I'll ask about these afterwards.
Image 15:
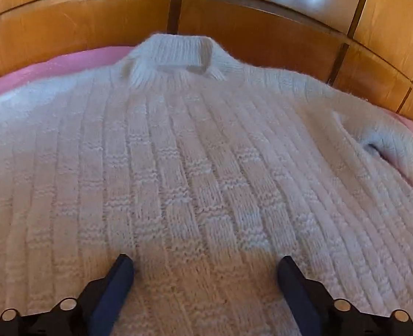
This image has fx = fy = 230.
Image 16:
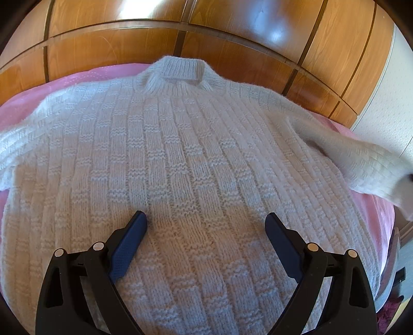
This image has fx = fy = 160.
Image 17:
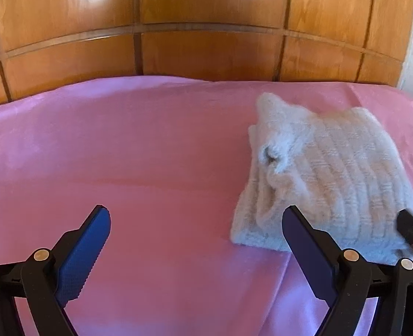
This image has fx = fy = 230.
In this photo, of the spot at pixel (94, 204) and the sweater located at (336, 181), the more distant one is the spot at pixel (94, 204).
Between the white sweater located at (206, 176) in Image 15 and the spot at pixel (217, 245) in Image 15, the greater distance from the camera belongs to the white sweater located at (206, 176) in Image 15.
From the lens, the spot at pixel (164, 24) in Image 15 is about 40 cm away.
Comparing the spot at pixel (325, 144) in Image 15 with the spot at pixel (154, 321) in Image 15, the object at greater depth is the spot at pixel (325, 144) in Image 15.
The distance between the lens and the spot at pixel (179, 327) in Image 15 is 8 cm.
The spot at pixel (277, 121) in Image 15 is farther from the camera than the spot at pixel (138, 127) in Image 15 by 4 cm.
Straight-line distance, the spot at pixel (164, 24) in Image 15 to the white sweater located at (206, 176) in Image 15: 41 cm.
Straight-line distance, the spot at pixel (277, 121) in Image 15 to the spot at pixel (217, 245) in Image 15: 15 cm.
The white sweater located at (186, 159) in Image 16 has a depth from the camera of 14 cm.
